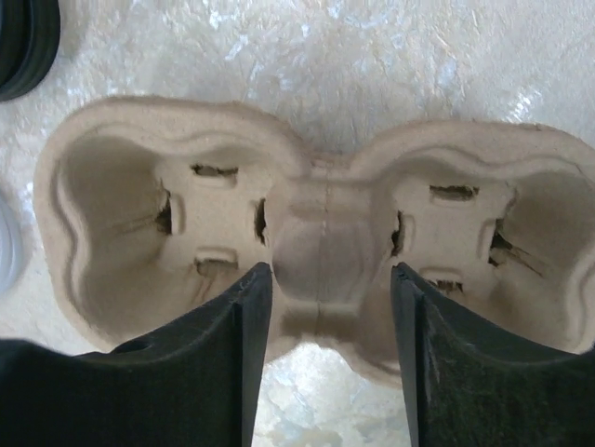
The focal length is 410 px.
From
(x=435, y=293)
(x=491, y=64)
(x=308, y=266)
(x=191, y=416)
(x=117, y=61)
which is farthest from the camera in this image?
(x=117, y=61)

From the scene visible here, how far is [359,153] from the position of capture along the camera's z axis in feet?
0.44

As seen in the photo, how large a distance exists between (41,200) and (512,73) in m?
0.20

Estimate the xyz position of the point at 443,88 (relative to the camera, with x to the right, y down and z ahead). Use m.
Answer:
(0.069, -0.063, 0.185)

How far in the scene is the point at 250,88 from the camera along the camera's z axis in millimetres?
197

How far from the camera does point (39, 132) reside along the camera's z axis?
0.22m

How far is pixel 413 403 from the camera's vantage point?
0.11m

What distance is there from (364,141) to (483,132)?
7.5cm

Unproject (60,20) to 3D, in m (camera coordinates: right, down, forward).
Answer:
(-0.109, -0.094, 0.198)

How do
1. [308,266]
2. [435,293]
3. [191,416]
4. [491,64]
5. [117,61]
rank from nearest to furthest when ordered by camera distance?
[191,416] < [435,293] < [308,266] < [491,64] < [117,61]

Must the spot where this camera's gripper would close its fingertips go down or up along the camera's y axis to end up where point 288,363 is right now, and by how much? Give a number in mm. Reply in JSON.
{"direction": "down", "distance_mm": 68}

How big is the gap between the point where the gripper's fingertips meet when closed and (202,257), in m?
0.08

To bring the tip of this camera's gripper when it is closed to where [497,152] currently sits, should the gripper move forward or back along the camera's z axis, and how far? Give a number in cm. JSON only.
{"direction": "back", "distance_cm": 2.0}

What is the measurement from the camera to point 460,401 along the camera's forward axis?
0.214 ft

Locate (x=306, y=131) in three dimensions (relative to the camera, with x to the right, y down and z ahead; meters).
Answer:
(0.005, -0.045, 0.200)

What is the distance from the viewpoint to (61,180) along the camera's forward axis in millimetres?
152

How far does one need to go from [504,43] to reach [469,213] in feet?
0.26

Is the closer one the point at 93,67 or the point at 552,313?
the point at 552,313

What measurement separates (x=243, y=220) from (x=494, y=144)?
11.5cm

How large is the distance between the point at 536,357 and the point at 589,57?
0.575ft

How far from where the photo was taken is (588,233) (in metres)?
0.14

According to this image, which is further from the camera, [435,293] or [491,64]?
[491,64]

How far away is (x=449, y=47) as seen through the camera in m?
0.18

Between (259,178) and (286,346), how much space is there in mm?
74

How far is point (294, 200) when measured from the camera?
0.14 metres

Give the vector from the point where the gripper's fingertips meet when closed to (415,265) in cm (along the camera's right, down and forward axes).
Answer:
(4.4, 0.3, 4.0)
